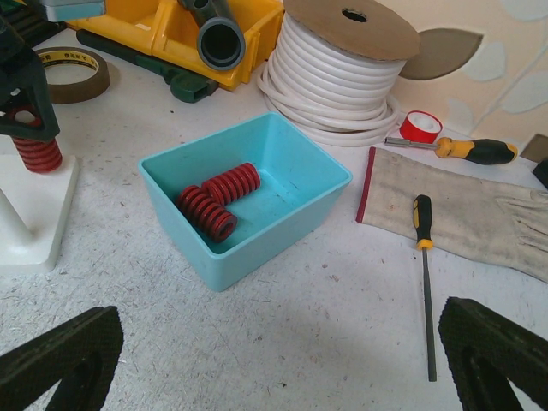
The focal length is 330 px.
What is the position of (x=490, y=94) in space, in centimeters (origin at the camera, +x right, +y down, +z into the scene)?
(31.7, -15.9, 47.7)

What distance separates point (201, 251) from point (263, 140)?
0.157 meters

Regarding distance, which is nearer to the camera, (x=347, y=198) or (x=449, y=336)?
(x=449, y=336)

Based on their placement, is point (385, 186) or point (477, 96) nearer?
point (385, 186)

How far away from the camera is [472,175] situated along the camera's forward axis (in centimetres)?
43.3

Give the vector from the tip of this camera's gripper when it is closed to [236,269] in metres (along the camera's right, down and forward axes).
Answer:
(-0.027, 0.016, 0.153)

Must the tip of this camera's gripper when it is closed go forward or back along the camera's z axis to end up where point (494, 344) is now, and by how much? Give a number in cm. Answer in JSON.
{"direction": "back", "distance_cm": 2.4}

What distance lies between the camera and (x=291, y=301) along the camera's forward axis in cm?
27.7

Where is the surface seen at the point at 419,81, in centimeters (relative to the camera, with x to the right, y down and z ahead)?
(22.4, -18.6, 50.1)

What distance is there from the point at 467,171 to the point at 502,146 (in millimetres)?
55

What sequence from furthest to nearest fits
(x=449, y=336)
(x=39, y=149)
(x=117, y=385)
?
(x=39, y=149) > (x=117, y=385) > (x=449, y=336)

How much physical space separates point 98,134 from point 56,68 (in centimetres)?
14.4

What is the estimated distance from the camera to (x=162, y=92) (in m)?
0.431

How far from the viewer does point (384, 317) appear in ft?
0.927

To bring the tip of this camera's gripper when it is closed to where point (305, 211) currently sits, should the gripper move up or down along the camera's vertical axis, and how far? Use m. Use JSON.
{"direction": "up", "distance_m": 0.028}

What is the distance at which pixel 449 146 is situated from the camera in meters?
0.431

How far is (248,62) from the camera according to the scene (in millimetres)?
445

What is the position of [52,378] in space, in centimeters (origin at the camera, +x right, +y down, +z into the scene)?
(-4.6, 3.6, 6.9)

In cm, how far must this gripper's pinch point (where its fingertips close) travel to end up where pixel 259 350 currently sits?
17.0

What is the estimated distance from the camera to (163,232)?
29.8cm

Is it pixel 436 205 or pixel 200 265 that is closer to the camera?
pixel 200 265

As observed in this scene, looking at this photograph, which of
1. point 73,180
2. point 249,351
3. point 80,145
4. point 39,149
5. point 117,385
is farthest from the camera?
point 80,145

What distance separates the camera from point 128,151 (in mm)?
354

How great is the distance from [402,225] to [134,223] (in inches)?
10.20

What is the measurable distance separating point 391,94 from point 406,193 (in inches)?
9.27

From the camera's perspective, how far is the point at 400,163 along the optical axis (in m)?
0.405

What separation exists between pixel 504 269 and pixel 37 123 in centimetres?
45.0
